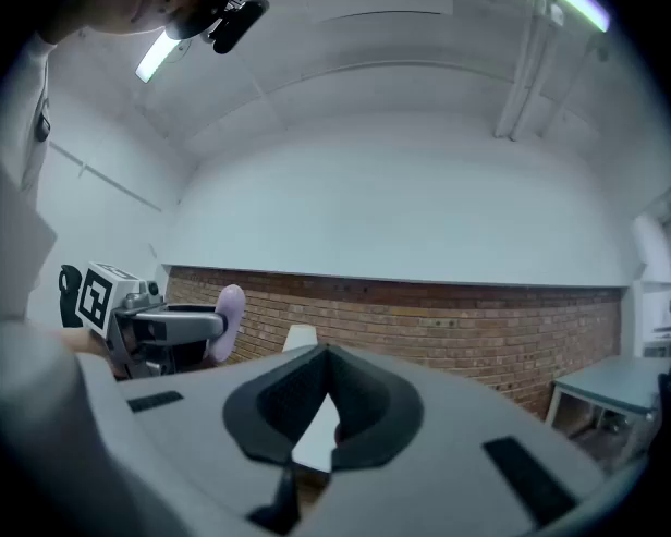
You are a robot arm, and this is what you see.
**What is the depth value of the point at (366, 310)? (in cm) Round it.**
approx. 96 centimetres

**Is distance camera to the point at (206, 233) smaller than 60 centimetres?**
no

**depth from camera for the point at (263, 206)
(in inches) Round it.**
approx. 47 inches

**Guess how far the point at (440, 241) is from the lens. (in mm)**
approx. 820 millimetres

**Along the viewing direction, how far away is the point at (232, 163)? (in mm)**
approx. 1523 millimetres

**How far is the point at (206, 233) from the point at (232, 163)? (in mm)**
approx. 896 millimetres

